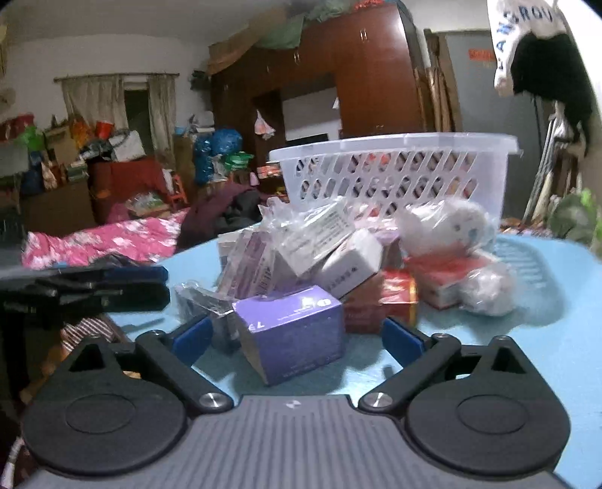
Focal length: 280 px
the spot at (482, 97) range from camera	1.81 m
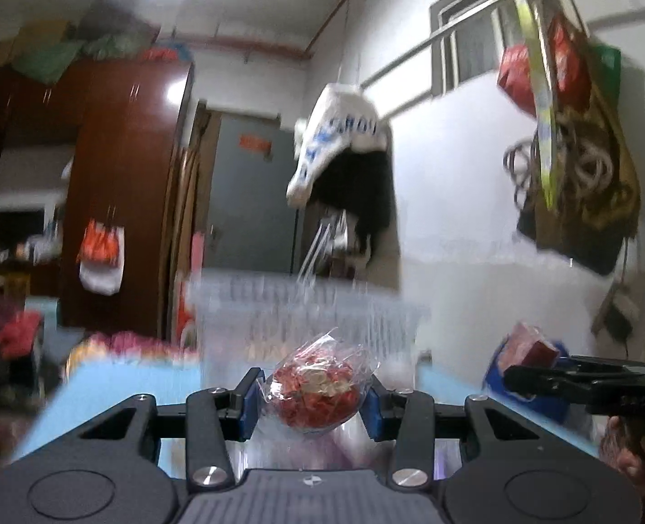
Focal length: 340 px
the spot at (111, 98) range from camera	1.98 m
